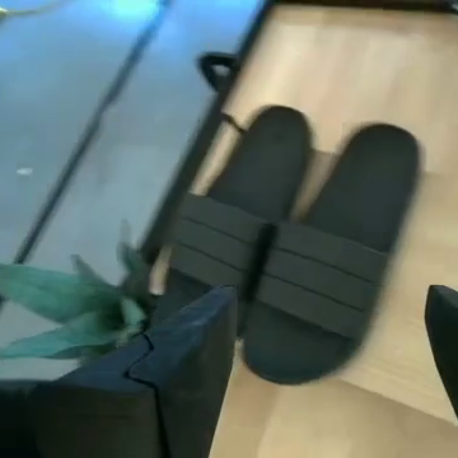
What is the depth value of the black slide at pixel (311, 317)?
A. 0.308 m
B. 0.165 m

A

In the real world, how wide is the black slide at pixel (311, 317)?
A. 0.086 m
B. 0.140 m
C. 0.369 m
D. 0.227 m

A

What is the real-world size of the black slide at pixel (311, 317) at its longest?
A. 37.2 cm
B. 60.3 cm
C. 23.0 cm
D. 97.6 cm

C

